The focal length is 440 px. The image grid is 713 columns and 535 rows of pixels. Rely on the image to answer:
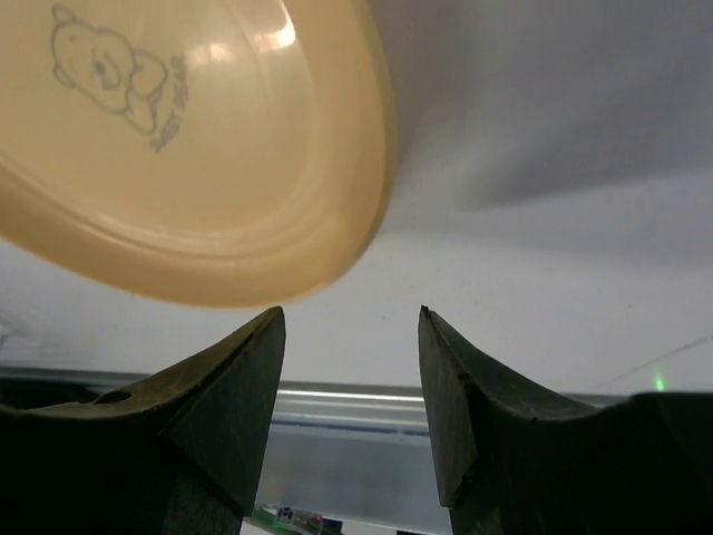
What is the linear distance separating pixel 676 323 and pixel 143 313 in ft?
0.999

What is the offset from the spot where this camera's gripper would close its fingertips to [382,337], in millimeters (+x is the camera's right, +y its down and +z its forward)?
(16, 23, 105)

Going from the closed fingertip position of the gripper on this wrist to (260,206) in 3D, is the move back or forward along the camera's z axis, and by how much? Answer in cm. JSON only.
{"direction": "forward", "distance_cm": 3.2}

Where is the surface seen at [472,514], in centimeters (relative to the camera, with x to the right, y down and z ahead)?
(1.9, 4.4, 7.7)

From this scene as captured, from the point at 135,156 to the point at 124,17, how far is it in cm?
5.9

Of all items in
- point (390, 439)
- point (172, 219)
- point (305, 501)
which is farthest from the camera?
point (305, 501)

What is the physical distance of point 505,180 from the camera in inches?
6.01

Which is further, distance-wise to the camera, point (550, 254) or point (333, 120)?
point (550, 254)

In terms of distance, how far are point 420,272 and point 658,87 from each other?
0.368ft

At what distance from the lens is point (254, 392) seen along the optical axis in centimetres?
11.0

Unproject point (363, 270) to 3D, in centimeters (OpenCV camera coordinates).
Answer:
(-0.1, 0.2, 20.8)

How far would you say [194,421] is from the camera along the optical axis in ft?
0.240

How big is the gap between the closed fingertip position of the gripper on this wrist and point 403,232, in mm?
51

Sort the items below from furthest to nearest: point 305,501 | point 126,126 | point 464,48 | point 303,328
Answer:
1. point 305,501
2. point 303,328
3. point 126,126
4. point 464,48

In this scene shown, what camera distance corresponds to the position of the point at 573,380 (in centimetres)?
25.1

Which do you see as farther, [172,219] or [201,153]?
[172,219]

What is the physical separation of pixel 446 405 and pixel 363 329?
158mm

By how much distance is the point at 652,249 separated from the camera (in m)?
0.164

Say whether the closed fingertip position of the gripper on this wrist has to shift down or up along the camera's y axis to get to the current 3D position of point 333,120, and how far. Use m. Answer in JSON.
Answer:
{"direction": "up", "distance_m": 0.065}

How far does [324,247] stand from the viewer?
170mm

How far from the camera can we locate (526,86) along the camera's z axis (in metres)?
0.126

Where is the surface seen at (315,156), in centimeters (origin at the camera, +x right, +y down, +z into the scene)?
(-1.8, -3.9, 15.6)

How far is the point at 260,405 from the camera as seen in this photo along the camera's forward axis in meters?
0.117

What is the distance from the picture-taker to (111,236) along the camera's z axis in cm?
20.6

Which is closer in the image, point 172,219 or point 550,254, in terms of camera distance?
point 550,254

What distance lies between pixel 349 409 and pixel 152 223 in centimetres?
21.7

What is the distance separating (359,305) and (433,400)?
0.124 meters
